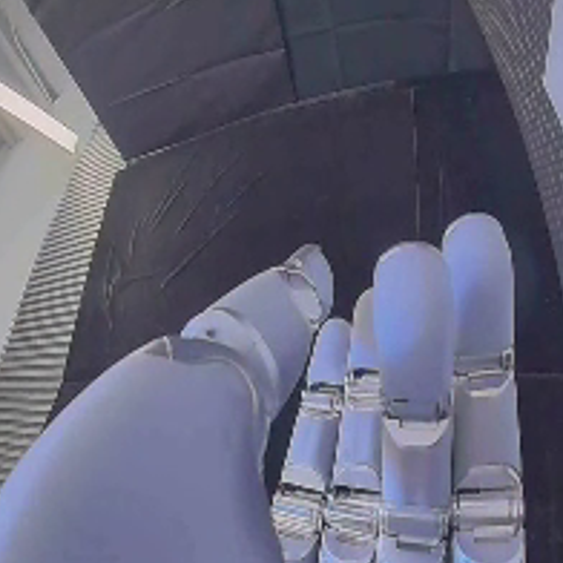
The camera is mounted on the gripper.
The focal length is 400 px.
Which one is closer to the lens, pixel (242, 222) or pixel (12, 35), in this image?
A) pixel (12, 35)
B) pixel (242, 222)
B
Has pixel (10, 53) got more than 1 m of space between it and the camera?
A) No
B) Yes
B
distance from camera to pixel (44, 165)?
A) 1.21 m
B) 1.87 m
B
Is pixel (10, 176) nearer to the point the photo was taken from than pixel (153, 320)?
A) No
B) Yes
A
